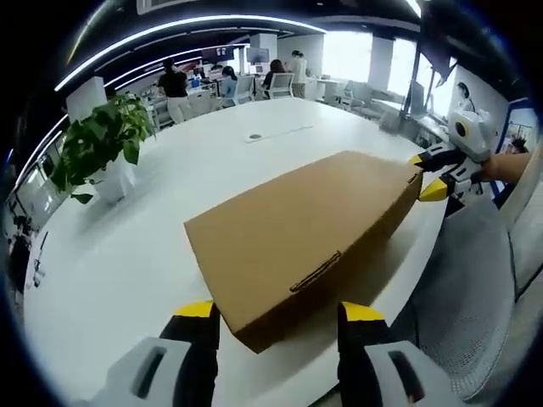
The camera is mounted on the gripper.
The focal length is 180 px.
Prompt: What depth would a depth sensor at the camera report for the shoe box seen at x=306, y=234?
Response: about 123 mm

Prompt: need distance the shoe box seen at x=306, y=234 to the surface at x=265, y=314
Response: about 60 mm

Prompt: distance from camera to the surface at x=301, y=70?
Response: about 2413 mm

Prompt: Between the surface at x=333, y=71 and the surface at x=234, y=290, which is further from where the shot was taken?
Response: the surface at x=333, y=71

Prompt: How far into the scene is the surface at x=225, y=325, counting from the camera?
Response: about 199 mm

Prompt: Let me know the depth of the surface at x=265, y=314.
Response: about 90 mm

